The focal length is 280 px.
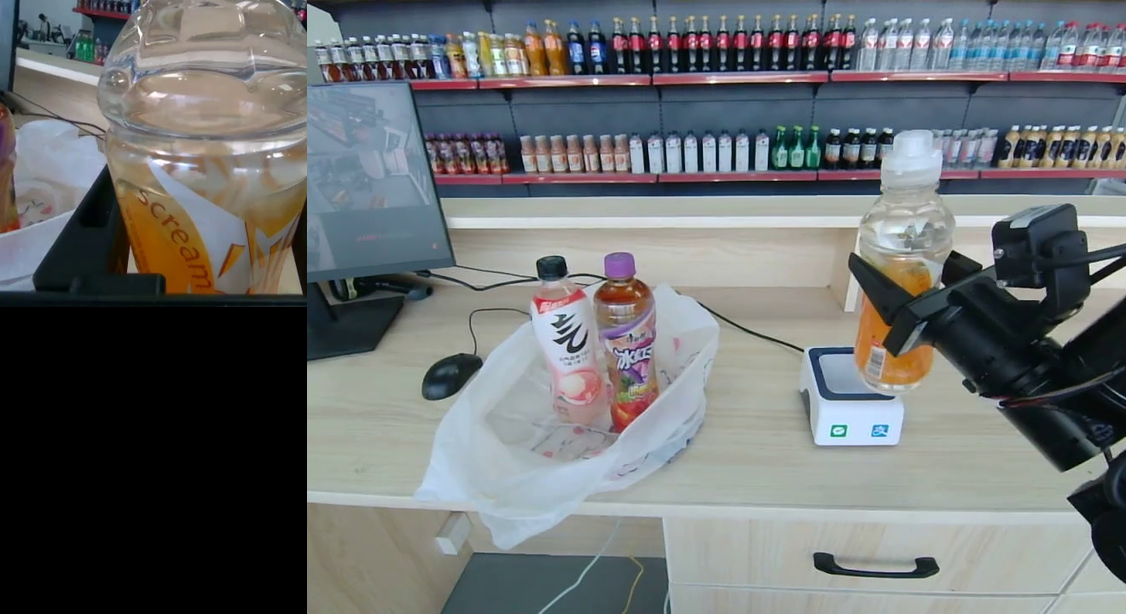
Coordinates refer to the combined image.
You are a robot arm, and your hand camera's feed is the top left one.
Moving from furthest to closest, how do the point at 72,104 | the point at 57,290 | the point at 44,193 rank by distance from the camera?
the point at 72,104 > the point at 44,193 > the point at 57,290

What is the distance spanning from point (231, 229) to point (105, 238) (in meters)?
0.04

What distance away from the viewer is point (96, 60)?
7.497ft

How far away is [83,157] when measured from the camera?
0.41m

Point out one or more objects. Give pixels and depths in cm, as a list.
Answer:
- bottle (213, 171): 7.1 cm

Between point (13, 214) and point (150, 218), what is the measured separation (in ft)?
1.04

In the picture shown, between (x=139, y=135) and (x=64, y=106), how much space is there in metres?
0.81

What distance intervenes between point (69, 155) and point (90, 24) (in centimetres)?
235.2

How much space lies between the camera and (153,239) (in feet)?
0.27

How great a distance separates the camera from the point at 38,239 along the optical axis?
0.32 meters

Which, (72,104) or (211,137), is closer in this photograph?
(211,137)

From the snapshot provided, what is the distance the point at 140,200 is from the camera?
80 millimetres

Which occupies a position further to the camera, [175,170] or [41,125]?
[41,125]

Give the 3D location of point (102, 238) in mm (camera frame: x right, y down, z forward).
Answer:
(-14, 24, 81)

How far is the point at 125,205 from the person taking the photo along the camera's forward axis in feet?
0.28

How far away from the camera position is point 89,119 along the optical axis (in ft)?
2.62

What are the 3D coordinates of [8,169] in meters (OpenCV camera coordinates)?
(-0.153, 0.017, 0.317)

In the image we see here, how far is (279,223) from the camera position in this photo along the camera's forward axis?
0.08 metres
